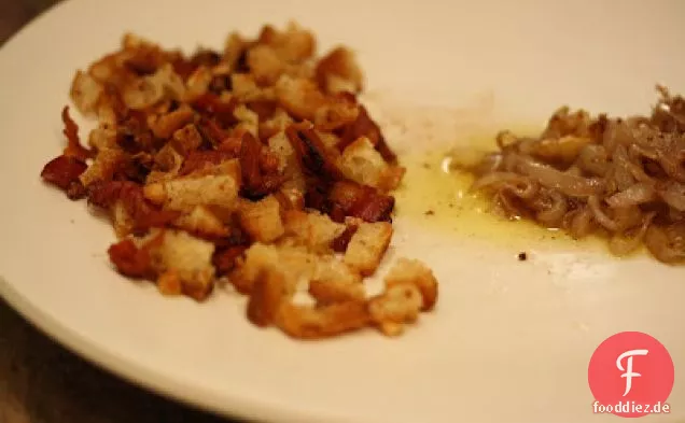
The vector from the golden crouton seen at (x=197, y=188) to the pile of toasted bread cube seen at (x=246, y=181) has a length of 17mm.
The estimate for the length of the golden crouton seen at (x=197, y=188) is 23mm.
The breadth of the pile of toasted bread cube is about 76mm.
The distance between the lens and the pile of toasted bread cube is 289mm.
